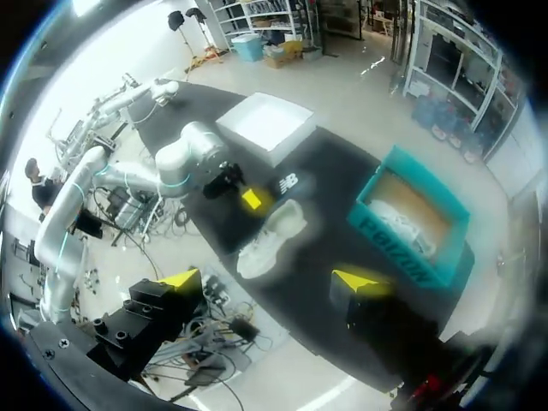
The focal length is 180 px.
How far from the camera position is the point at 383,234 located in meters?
0.433

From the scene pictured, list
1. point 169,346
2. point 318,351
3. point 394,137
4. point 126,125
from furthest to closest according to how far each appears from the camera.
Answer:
point 126,125 → point 394,137 → point 169,346 → point 318,351

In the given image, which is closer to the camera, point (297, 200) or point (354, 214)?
point (354, 214)

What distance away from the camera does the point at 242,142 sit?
0.749m

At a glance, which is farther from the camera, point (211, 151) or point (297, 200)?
point (297, 200)

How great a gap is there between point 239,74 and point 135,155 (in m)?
2.402

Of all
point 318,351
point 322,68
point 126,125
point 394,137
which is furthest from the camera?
point 126,125

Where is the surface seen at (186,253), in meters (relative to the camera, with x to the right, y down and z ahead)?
(-0.754, 0.419, 1.510)

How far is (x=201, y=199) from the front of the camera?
745 mm

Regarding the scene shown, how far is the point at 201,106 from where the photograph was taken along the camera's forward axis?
107.2 centimetres

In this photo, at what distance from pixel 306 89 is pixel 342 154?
2064mm

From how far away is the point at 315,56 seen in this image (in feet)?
7.974

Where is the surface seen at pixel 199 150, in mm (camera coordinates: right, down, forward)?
(-192, -159, 460)

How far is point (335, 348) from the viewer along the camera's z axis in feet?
1.385

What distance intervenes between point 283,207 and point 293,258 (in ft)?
0.557

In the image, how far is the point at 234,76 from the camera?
2736mm

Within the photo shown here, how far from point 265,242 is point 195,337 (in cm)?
102.4

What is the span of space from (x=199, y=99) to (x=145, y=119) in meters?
0.693

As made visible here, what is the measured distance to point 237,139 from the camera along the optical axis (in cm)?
77.6

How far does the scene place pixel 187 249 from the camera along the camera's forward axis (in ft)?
4.998

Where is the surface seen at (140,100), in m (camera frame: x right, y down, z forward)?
(-1.728, -1.450, 1.674)

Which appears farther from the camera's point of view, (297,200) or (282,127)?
(282,127)

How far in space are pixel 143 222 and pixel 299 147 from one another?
1.920 meters
